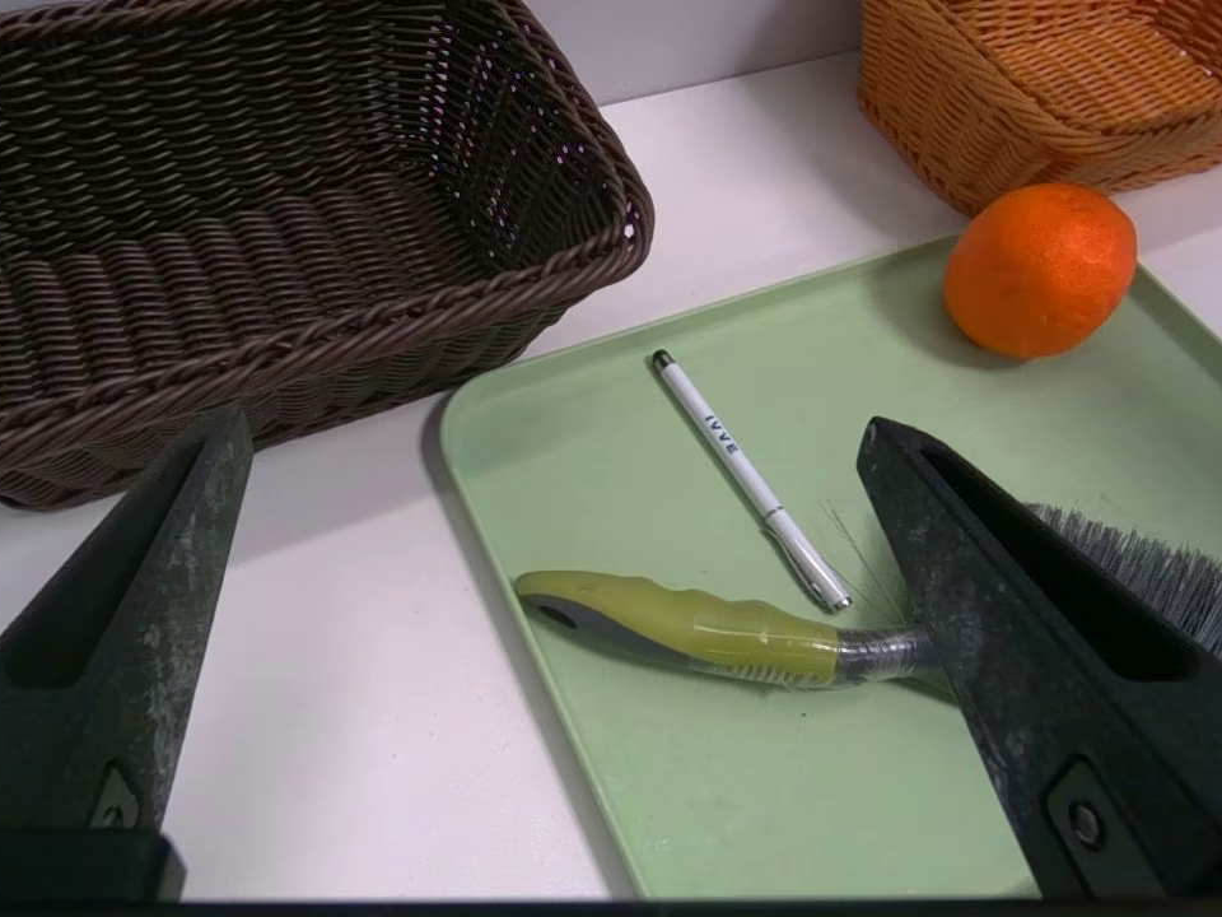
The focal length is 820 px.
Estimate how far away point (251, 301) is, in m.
0.379
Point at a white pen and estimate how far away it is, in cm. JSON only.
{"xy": [749, 478], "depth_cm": 34.9}
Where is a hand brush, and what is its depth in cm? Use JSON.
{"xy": [695, 628], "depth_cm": 29.3}
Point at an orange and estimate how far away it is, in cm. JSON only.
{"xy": [1041, 266], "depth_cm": 34.9}
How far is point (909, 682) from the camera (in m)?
0.315
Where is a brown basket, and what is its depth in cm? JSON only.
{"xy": [185, 229], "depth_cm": 40.1}
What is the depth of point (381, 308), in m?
0.271
